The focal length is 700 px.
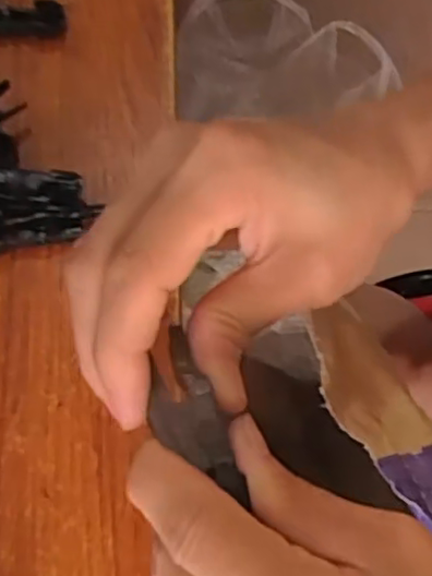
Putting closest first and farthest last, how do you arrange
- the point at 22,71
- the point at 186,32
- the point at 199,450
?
the point at 199,450
the point at 22,71
the point at 186,32

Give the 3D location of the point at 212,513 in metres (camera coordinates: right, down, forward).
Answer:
(-0.001, 0.051, 0.157)

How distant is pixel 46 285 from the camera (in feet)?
0.89

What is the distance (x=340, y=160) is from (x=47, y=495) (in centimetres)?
15.1

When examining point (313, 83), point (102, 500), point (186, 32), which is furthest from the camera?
point (313, 83)

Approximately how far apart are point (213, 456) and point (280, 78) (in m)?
0.73

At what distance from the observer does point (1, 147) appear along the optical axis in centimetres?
28.7

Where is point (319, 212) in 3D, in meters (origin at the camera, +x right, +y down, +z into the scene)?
(0.028, -0.021, 0.192)

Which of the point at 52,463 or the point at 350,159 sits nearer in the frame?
the point at 350,159

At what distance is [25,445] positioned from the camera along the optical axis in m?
0.25

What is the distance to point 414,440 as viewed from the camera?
0.29m

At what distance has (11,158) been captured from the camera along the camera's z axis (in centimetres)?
28.9

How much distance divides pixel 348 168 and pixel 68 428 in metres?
0.14

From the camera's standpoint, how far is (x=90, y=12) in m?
0.32

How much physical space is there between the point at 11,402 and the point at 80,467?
3.5 cm

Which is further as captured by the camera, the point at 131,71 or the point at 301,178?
the point at 131,71

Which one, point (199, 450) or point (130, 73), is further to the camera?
point (130, 73)

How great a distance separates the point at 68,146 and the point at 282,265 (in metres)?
0.14

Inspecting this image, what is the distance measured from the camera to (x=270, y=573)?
0.468 feet

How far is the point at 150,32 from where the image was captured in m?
0.32

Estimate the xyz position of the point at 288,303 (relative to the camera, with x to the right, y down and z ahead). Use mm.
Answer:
(21, 4, 199)

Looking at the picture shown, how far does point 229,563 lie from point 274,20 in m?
0.75

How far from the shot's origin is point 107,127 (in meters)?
0.30
